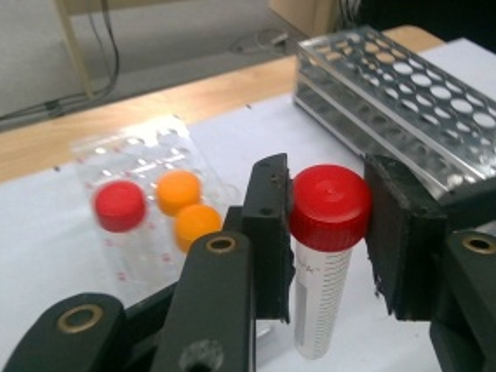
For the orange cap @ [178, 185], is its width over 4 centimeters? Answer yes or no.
no
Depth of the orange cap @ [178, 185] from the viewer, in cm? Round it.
about 17 centimeters
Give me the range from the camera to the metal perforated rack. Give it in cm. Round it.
about 32 centimeters
